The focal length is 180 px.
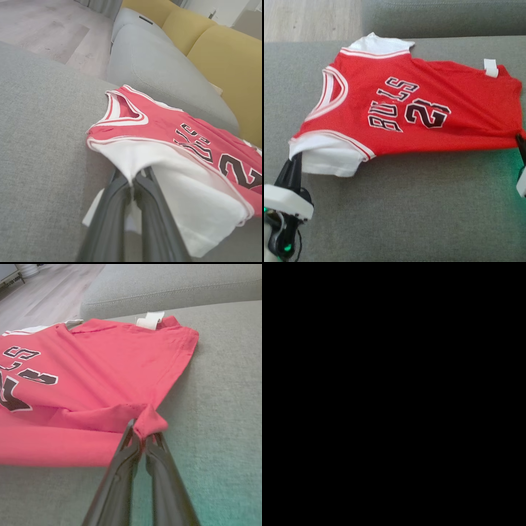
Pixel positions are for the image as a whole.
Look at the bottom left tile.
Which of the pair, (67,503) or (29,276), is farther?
(29,276)

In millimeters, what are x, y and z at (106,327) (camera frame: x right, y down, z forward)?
(-34, -92, 255)

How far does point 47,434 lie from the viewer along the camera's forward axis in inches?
5.55

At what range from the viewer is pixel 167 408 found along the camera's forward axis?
15.8 centimetres

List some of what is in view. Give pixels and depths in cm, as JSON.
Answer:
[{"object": "garment", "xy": [71, 384], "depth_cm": 18.7}]

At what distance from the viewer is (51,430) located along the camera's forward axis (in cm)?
14.3

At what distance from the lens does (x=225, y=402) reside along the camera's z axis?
15.0 centimetres

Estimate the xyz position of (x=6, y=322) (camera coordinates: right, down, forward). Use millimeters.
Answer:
(-1099, -641, 1661)

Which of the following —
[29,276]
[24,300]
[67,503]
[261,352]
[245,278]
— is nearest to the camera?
[67,503]

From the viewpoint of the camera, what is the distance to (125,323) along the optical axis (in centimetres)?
24.8

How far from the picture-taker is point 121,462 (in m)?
0.07

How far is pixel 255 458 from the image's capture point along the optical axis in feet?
0.38

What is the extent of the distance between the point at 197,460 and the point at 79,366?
0.15 m

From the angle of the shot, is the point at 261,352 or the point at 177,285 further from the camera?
the point at 177,285

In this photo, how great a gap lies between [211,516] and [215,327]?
21.7 centimetres

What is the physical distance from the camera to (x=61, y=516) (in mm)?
121

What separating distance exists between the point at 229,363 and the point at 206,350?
3.2 cm

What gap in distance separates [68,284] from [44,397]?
229.2 centimetres
